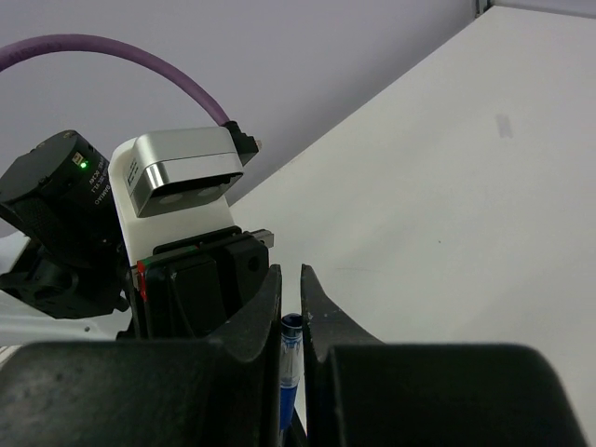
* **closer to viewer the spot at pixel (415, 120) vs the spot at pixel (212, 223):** spot at pixel (212, 223)
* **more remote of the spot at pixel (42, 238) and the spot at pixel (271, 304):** spot at pixel (42, 238)
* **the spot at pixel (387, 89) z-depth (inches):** 26.3
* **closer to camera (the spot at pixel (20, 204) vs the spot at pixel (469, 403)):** spot at pixel (469, 403)
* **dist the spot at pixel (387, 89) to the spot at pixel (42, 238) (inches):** 24.3
